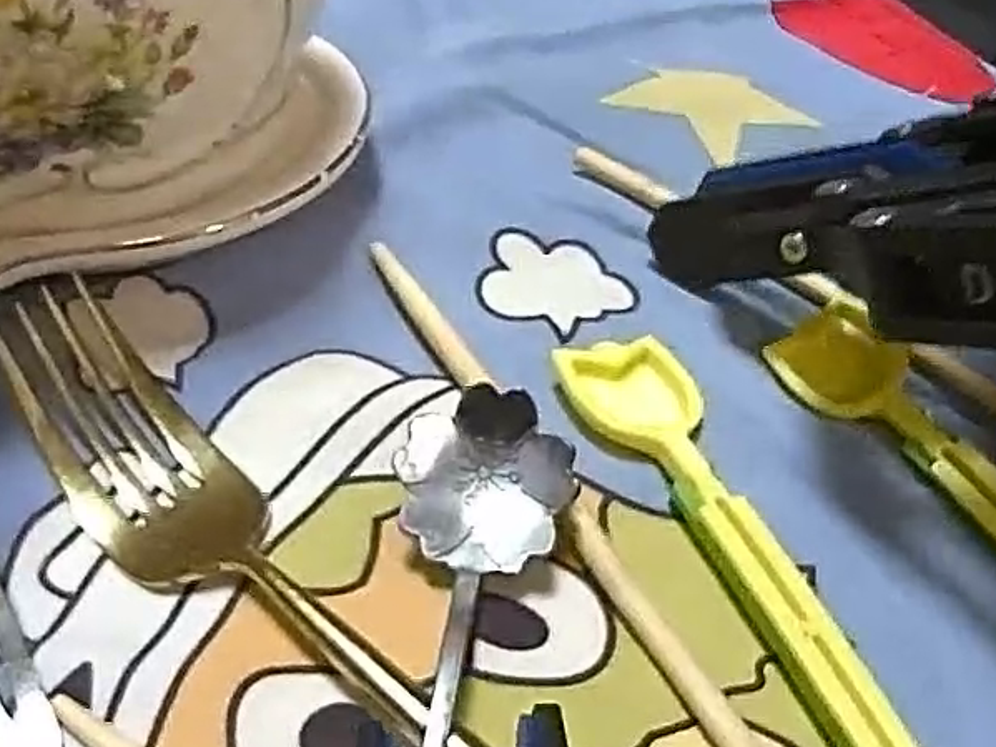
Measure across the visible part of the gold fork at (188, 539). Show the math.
Physical size ≈ 2.5 cm
Edges: (139, 582), (256, 482)
Apparent size = √((256 − 139)² + (582 − 482)²) = 154 px
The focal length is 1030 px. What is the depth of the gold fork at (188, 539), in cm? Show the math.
Depth = focal length × physical size ÷ apparent size = 1030 × 2.5 ÷ 154 = 16.7 cm
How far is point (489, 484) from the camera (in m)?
0.16
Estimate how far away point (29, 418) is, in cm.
16.3
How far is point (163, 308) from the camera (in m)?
0.19
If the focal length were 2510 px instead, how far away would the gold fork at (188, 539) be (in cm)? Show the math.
Depth = focal length × physical size ÷ apparent size = 2510 × 2.5 ÷ 154 = 40.7 cm
